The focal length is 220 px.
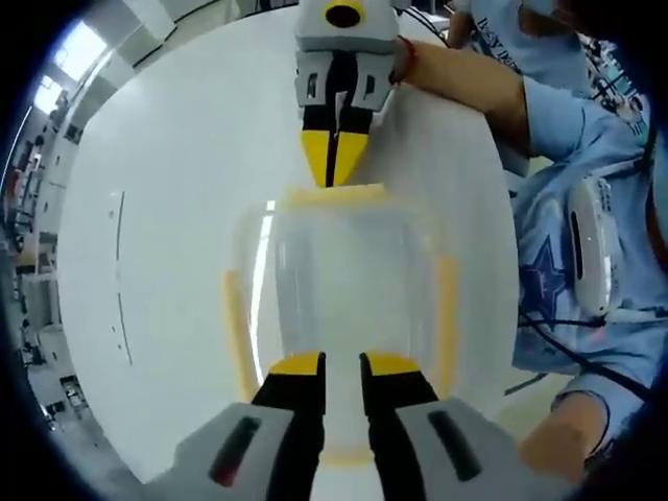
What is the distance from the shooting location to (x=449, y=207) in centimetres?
20.5

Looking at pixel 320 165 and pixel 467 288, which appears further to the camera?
pixel 467 288

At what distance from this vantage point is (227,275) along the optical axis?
0.680ft

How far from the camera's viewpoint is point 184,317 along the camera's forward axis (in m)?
0.21

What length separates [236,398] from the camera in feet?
0.65

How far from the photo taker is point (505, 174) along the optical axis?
1.255 ft

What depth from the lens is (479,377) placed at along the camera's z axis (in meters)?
0.19

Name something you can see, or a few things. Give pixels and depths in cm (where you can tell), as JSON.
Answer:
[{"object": "light blue shirt", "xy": [545, 222]}, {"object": "clear storage box", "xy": [344, 281]}, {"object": "white table", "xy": [157, 208], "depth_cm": 21.9}]

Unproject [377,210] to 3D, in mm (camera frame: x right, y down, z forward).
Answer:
(36, -38, 207)

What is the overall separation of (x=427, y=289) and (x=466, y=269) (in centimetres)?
4.8

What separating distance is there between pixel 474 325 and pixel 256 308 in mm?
229

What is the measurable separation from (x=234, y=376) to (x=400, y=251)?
227 mm

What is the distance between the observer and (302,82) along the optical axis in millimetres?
136

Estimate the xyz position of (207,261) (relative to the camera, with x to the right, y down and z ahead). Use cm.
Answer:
(-14.5, 1.3, 21.0)

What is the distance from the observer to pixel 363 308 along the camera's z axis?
0.20 meters

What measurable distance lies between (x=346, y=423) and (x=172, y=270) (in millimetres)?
270

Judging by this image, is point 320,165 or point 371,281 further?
point 371,281
